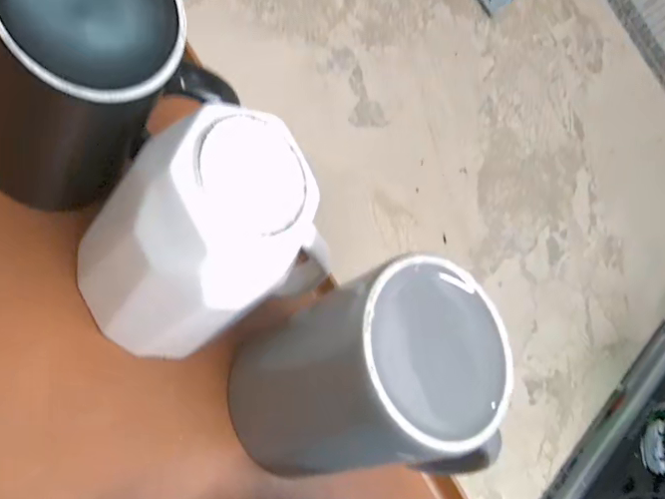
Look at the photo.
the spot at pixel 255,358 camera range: 0.33 m.
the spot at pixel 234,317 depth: 0.29 m.
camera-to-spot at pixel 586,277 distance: 0.53 m.
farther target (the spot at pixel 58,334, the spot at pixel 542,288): The spot at pixel 542,288.
